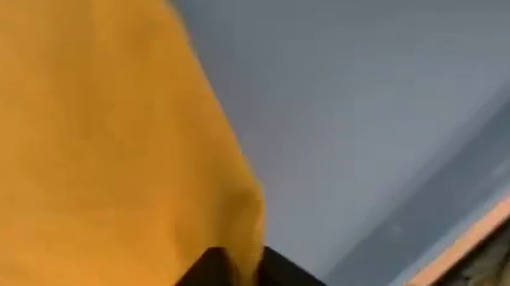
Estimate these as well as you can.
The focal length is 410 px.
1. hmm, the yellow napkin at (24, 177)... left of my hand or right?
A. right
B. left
B.
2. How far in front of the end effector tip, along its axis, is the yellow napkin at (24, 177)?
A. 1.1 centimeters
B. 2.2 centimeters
A.
